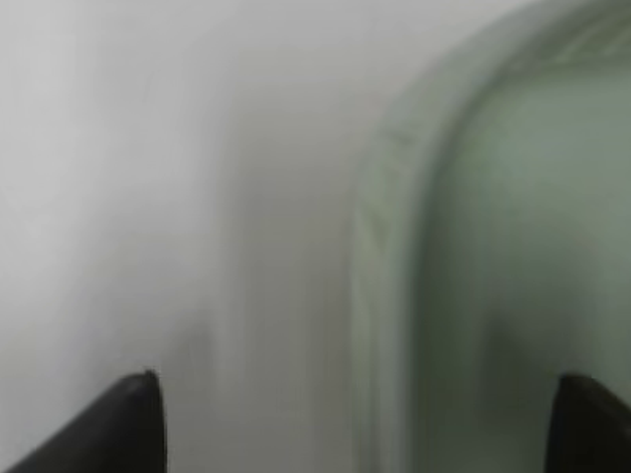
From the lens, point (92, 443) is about 95 mm away.
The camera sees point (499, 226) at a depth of 134 mm.
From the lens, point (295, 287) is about 125 mm away.
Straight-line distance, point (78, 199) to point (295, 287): 36 mm.
